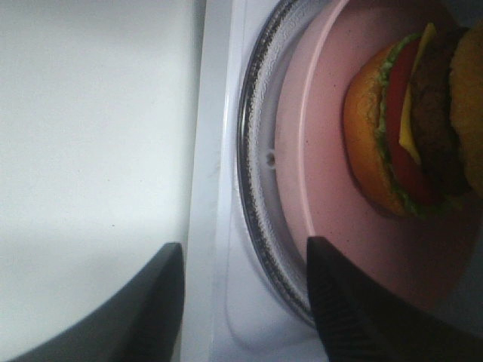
Q1. Which way should the burger slide to reach the farther side edge of the photo, left or right?
A1. Left

Q2. If the burger were slid sideways to the nearer side edge of the photo, which edge would it reach, left or right?
A2. Right

